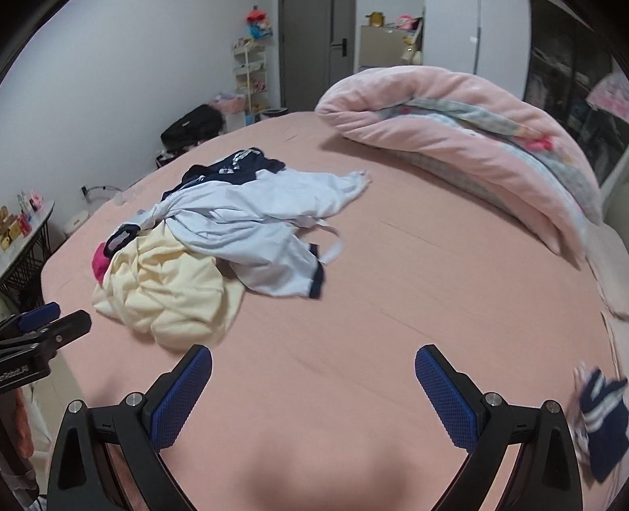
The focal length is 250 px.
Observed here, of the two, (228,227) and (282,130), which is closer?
(228,227)

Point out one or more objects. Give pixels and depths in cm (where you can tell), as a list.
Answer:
- side table [23,246]
- cream garment [168,289]: 26.9 cm
- navy striped garment [605,421]
- rolled pink quilt [456,116]: 53.0 cm

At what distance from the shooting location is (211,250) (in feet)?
1.046

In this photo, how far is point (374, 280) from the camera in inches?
14.98

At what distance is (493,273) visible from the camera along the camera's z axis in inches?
15.49

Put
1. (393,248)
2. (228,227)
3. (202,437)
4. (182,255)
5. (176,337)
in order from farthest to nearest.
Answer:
(393,248)
(228,227)
(182,255)
(176,337)
(202,437)

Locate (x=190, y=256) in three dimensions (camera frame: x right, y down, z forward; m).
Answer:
(-0.168, -0.001, 0.307)

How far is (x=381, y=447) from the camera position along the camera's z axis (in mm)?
204

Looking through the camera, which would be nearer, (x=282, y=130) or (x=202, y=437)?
(x=202, y=437)

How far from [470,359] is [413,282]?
0.155 meters

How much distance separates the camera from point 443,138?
539 millimetres

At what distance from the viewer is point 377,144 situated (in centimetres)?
67.8

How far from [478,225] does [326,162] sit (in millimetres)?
458

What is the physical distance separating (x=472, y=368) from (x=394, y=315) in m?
0.143

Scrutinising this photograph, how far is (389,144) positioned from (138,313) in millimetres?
721

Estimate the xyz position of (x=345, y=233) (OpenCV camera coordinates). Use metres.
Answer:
(0.059, -0.042, 0.462)

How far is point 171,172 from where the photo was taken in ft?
2.233

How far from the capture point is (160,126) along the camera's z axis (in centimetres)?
149.2
